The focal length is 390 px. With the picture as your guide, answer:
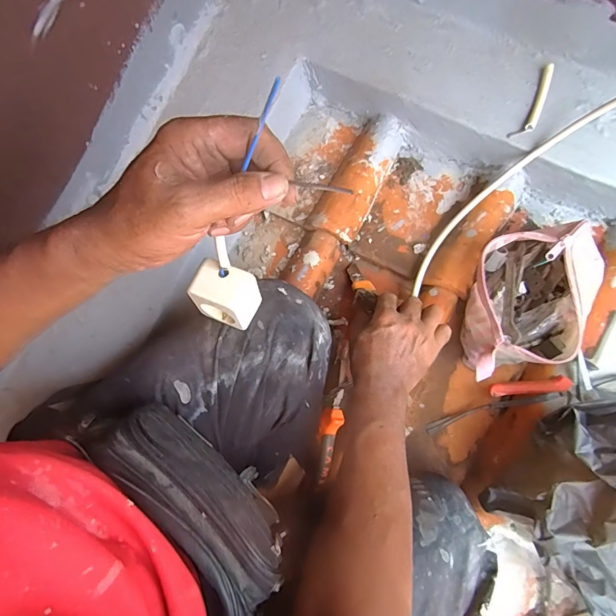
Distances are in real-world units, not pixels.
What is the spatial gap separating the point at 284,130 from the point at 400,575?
1.854ft

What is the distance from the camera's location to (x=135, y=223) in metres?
0.236

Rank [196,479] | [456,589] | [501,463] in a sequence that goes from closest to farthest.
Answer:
[196,479]
[456,589]
[501,463]

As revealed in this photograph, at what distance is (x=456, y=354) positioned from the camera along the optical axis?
55.8 cm

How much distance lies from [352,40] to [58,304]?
19.93 inches

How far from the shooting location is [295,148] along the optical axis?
612 mm

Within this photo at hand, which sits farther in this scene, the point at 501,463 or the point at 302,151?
the point at 302,151

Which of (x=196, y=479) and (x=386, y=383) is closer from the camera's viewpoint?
(x=196, y=479)

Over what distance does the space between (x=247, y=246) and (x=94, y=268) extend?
13.89 inches

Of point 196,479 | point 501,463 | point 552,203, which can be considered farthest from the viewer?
point 552,203

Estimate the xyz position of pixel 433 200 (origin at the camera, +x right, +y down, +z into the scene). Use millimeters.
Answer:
(186, -159, 583)

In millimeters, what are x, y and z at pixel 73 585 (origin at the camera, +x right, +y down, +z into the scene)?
(-130, 154, 220)

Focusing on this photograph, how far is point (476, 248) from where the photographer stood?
1.736 ft

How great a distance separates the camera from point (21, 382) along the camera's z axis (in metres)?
0.526

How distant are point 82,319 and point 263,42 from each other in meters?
0.453

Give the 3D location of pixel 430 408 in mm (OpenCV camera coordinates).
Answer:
(173, 142, 557)

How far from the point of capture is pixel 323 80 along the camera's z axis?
1.900 ft

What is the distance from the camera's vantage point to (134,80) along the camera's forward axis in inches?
18.64

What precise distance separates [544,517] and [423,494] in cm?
11.7

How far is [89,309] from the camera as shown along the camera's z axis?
1.729ft

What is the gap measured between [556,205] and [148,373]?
585 mm

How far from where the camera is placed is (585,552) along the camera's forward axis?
43.9 cm
